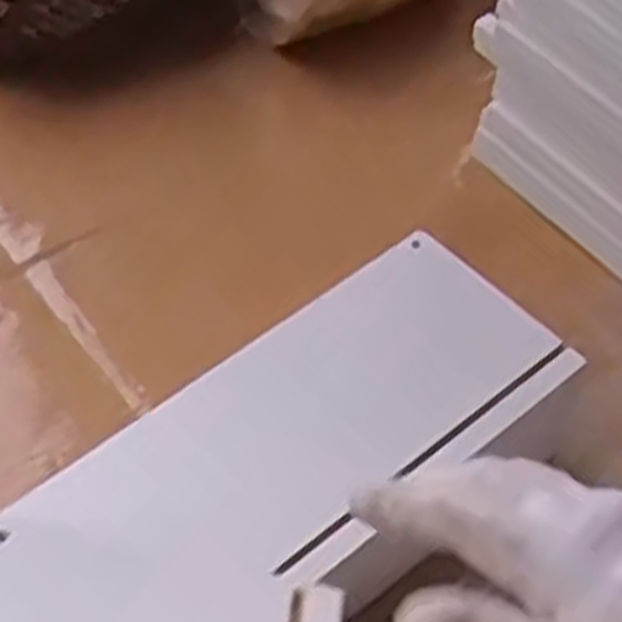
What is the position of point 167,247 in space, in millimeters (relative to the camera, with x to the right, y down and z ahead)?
(-94, -40, 749)

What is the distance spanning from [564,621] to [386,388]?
223mm

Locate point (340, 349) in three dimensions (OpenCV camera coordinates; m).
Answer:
(0.015, 0.020, 0.564)

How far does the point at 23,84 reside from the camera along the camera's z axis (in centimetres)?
87.3

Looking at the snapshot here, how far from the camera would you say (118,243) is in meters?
0.745

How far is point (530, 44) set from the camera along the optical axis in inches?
27.28

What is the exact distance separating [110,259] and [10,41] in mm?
206

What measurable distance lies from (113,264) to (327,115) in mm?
209

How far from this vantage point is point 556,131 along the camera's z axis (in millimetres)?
718

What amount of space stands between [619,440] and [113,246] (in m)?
0.347

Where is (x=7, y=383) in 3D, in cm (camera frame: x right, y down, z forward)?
(-17.5, 4.3, 65.1)

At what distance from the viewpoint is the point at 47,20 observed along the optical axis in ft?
2.775

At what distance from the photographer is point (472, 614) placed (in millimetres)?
356

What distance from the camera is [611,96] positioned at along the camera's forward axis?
0.661 m

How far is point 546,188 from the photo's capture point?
75.1cm

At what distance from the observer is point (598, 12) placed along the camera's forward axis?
0.642m

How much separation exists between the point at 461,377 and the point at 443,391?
0.041 feet
